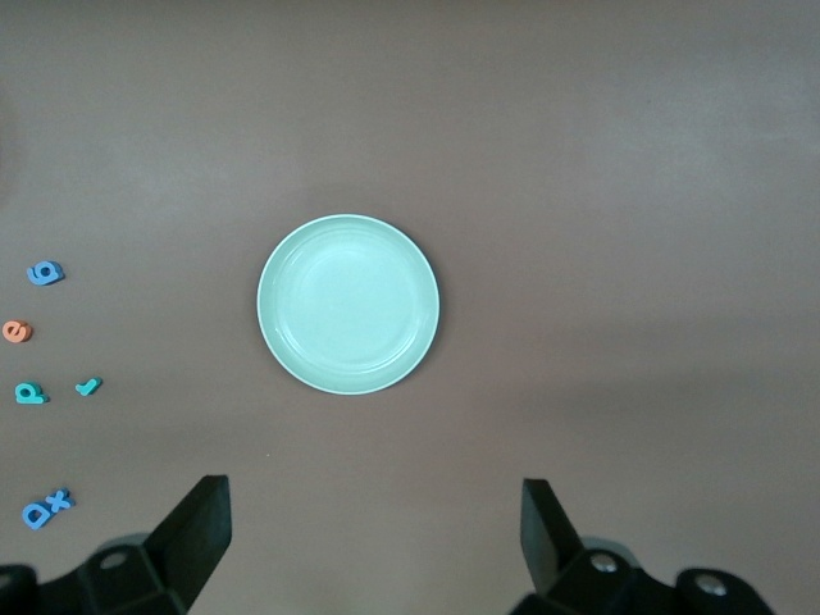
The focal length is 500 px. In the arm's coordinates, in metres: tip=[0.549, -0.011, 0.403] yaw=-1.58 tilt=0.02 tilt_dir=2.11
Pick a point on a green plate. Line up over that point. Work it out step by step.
Green plate: pixel (349, 291)
Where the gripper would land: (407, 317)
Offset right in the picture ≈ -0.065 m
Offset up in the picture ≈ 0.029 m
Picture right, in the arm's axes = (cos(yaw), sin(yaw)) = (cos(-1.58), sin(-1.58)) = (-0.009, -1.000)
Picture up, in the arm's axes = (-sin(yaw), cos(yaw)) = (1.000, -0.009)
Move = offset right × picture right + offset up × picture up = -0.065 × (-0.009, -1.000) + 0.029 × (1.000, -0.009) = (0.030, 0.065) m
New position = tip + move = (0.549, -0.011) + (0.030, 0.065) = (0.579, 0.054) m
Distance to move = √(0.030² + 0.065²) = 0.072 m
Lined up before moving (within 0.02 m)? 0.072 ≥ 0.02, so no
